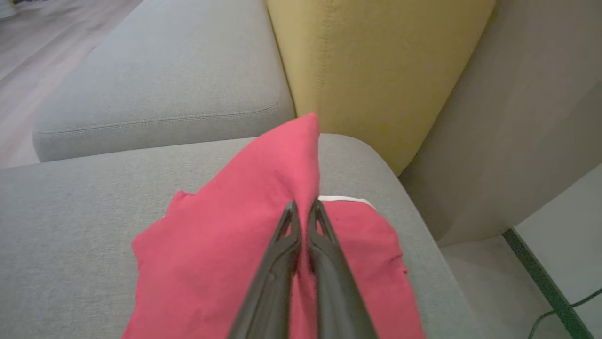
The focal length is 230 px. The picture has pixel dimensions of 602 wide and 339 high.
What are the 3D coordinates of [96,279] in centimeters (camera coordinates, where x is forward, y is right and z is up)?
(21.8, -19.9, -8.9)

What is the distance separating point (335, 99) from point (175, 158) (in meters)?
0.282

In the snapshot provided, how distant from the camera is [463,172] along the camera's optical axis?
1.585ft

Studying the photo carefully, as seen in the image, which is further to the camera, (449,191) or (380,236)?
(449,191)

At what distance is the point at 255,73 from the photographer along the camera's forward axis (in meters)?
0.550

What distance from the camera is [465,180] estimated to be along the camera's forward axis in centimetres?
48.4

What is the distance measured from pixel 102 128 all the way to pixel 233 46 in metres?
0.389

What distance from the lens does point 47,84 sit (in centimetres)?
122.9

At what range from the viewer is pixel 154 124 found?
44.6cm

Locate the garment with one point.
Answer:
[225, 235]

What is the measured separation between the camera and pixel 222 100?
47.6cm

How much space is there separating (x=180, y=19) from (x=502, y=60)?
91.7 cm

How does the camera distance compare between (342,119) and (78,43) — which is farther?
(78,43)

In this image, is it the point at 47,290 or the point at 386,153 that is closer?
the point at 47,290

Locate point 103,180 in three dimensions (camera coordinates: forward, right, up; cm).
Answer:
(30.4, -26.5, 1.1)

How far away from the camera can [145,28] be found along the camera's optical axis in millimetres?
727

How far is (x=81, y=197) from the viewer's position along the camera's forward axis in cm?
28.2

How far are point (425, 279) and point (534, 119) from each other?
1.061 feet
